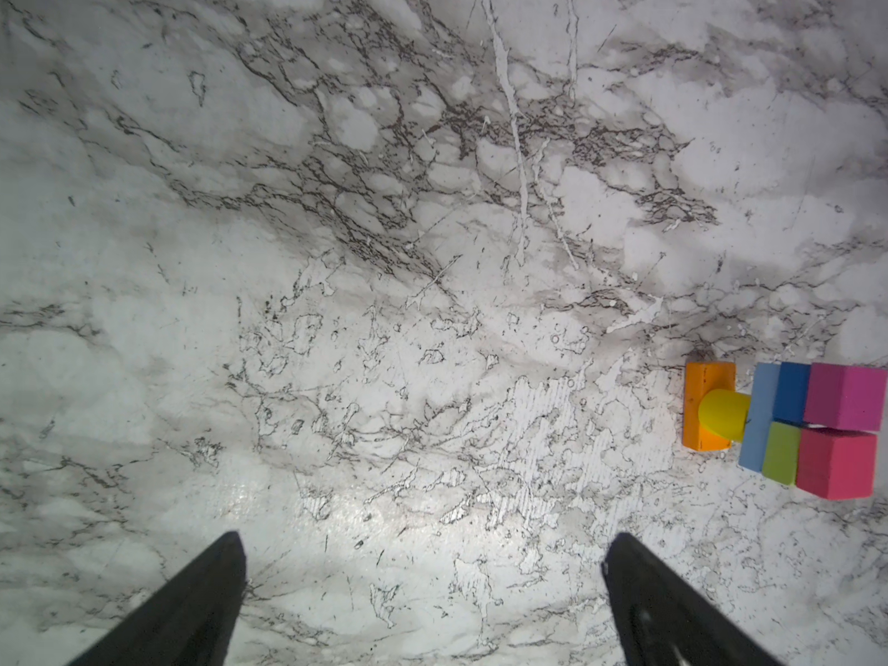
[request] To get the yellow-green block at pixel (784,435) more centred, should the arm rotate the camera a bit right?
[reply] yes
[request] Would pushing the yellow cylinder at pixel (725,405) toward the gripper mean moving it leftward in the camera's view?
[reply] yes
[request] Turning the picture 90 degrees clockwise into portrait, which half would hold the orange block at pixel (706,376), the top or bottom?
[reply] bottom
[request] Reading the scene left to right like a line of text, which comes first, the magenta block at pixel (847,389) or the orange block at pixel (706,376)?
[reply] the orange block
